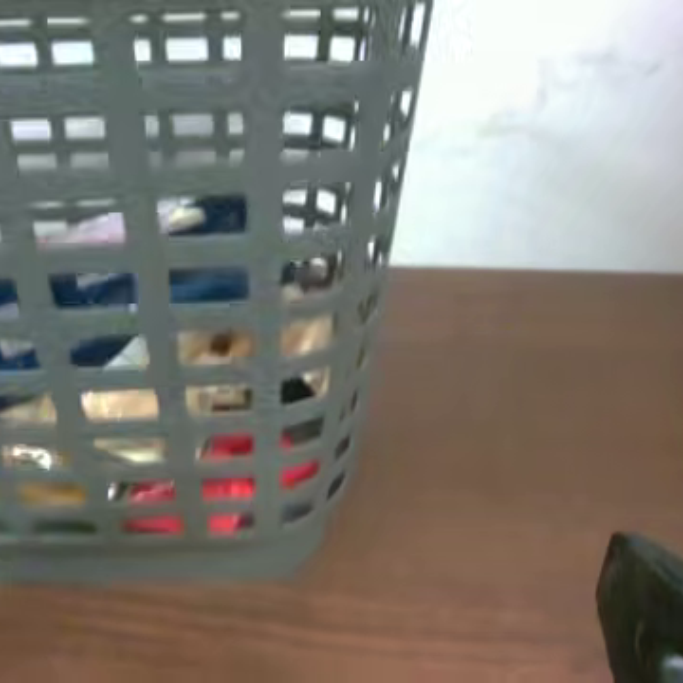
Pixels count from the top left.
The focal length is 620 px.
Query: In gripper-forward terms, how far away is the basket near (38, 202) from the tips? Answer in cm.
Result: Around 9.7 cm to go.
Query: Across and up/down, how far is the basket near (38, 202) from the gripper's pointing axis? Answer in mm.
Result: Move the gripper 68 mm to the left and 35 mm up.
